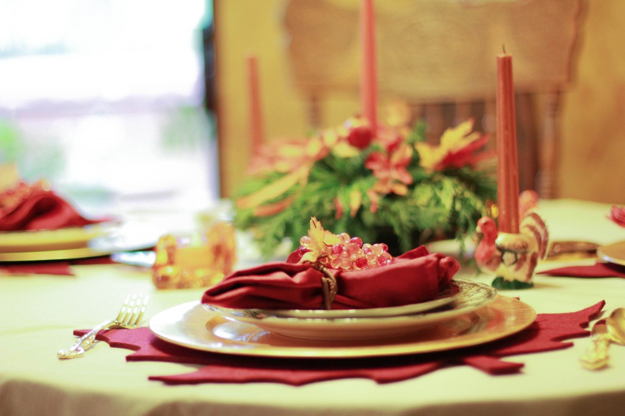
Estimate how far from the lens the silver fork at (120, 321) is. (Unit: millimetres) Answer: 1037 millimetres
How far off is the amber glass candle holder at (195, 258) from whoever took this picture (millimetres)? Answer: 1290 millimetres
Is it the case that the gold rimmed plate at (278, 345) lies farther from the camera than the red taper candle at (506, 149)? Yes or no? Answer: no
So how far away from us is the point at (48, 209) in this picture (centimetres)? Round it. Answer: 154 centimetres
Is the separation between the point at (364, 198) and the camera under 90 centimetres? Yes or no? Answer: no
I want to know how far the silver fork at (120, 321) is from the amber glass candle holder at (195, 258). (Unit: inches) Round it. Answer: 10 inches
